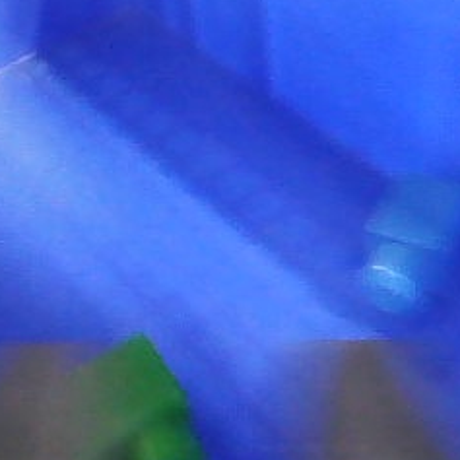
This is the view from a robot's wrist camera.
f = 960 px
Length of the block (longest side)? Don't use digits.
fifty-nine millimetres
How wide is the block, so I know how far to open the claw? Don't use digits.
thirty-six millimetres
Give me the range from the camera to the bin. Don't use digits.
three hundred eighty-eight millimetres
